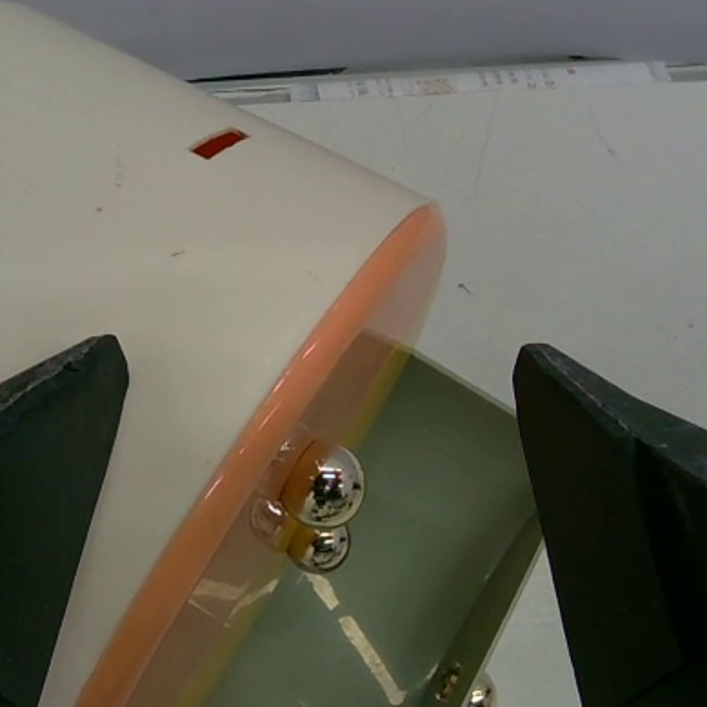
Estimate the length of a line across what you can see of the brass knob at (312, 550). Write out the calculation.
Physical size ~ 2.2 cm
Opposite edges: (288, 553), (349, 548)
Size in the image = sqrt((349 - 288)**2 + (553 - 548)**2) = 61 px
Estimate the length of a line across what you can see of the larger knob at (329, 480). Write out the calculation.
Physical size ~ 2.1 cm
Opposite edges: (308, 524), (345, 449)
Size in the image = sqrt((345 - 308)**2 + (524 - 449)**2) = 84 px
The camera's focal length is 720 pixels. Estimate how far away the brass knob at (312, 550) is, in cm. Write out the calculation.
Depth = focal length * physical size / size in the image = 720 * 2.2 / 61 = 26.0 cm
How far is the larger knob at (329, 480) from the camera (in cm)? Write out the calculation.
Depth = focal length * physical size / size in the image = 720 * 2.1 / 84 = 18.0 cm
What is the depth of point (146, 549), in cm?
13.6
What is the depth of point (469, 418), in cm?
33.0
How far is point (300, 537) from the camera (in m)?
0.242
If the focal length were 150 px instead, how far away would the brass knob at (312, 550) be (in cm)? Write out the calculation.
Depth = focal length * physical size / size in the image = 150 * 2.2 / 61 = 5.4 cm
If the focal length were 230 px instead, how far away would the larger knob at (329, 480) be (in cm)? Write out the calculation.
Depth = focal length * physical size / size in the image = 230 * 2.1 / 84 = 5.8 cm
